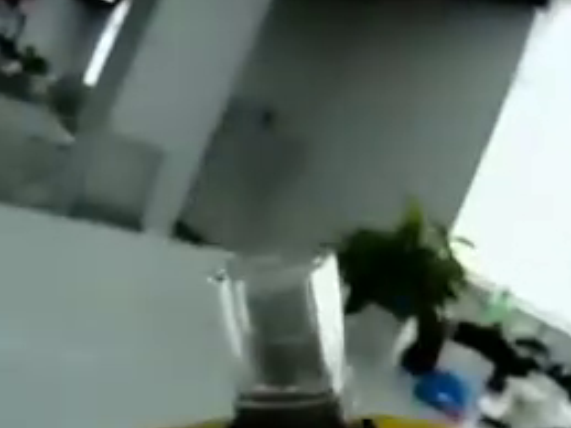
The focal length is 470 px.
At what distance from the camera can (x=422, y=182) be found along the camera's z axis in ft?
8.55

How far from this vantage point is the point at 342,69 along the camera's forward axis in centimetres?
309.9

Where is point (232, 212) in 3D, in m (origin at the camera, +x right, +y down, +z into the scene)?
(-0.396, -0.008, 3.517)

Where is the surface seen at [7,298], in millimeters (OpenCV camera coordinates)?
(-438, 132, 638)

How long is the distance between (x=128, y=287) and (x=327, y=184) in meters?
2.24

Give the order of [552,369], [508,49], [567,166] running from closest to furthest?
[552,369] < [567,166] < [508,49]

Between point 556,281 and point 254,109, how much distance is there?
247.7 cm

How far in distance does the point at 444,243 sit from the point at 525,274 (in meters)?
1.37

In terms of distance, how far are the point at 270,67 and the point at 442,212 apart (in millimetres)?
1834

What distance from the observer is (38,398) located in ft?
1.55

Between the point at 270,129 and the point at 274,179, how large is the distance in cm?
40.6

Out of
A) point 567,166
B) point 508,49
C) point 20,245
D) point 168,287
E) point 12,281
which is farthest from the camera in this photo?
point 508,49

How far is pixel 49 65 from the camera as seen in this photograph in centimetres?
480.1

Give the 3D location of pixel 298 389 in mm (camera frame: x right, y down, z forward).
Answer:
(3, 39, 99)

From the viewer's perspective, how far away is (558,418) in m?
1.06

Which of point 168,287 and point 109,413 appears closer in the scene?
point 109,413

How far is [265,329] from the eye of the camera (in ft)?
0.32

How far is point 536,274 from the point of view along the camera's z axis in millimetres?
2093

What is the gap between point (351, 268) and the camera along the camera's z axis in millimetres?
1074

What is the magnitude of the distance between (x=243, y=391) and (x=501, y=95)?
8.739 ft

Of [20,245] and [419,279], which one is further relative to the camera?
[419,279]

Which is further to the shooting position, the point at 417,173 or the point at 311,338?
the point at 417,173

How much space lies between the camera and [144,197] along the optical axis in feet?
6.71
